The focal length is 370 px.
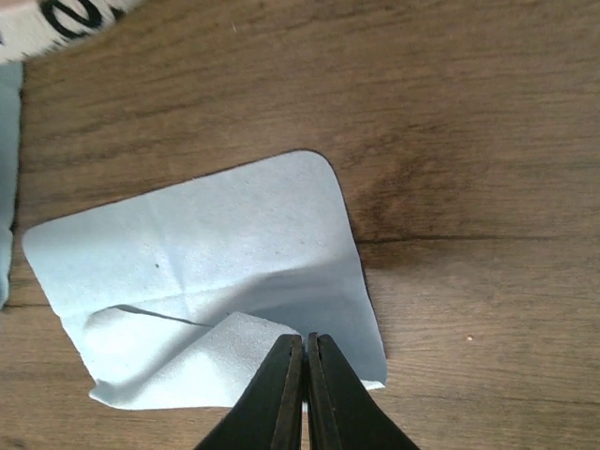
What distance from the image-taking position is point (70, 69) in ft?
0.389

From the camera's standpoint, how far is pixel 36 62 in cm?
12.1

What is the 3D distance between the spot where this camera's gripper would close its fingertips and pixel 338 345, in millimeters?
35

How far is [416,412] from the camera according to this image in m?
0.133

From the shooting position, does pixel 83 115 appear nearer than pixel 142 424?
Yes

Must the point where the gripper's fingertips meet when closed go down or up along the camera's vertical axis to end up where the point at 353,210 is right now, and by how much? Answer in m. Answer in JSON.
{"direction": "up", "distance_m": 0.039}

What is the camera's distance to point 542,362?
11.4cm

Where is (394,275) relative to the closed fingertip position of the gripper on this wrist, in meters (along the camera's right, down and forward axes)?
(0.029, -0.018, 0.021)

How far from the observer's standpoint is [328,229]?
11.6 cm

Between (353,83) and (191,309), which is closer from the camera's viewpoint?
(353,83)

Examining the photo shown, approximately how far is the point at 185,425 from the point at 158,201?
0.108 meters

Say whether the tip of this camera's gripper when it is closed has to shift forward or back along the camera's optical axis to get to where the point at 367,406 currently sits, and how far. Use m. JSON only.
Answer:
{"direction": "back", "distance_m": 0.035}

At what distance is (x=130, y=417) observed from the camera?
0.175 m

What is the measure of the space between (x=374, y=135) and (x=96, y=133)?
9.4 centimetres

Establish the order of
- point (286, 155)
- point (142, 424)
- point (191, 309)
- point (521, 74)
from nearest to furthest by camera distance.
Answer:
1. point (521, 74)
2. point (286, 155)
3. point (191, 309)
4. point (142, 424)

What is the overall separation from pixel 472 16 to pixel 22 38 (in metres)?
0.097

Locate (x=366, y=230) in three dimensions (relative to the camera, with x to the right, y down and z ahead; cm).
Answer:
(2.1, 0.2, 11.3)

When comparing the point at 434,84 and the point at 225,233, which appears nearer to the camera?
the point at 434,84

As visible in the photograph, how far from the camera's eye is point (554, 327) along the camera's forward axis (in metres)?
0.109

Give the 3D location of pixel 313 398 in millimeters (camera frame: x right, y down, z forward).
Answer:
(3, 31, 65)

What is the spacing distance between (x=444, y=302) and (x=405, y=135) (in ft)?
0.177

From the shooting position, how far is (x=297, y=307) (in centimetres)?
12.7

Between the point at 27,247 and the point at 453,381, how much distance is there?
17.4 centimetres

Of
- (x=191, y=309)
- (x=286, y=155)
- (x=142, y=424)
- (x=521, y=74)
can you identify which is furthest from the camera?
(x=142, y=424)

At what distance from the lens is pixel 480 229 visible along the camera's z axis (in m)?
0.105

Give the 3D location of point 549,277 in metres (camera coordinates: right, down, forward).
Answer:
(0.073, 0.015, 0.105)

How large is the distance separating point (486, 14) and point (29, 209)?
16.9cm
